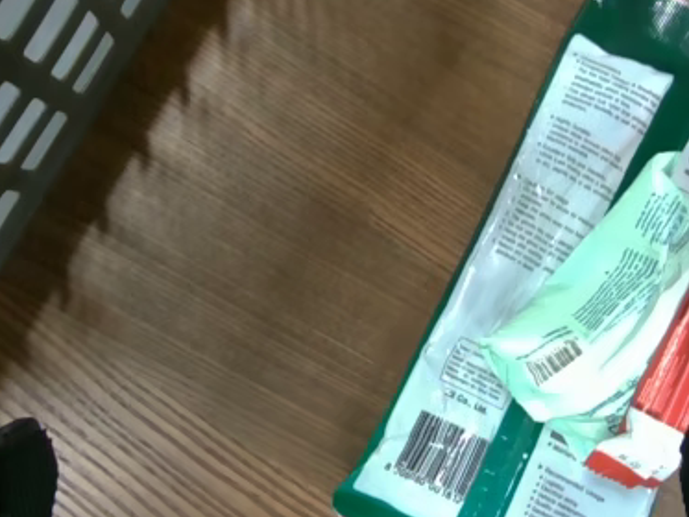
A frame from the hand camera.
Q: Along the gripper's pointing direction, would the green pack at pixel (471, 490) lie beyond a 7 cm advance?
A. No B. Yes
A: B
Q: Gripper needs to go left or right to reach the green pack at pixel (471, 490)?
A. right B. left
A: A
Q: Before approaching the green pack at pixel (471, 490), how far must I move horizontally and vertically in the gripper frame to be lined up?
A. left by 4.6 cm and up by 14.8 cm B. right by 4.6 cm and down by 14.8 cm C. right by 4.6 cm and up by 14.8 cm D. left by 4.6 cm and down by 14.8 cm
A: B
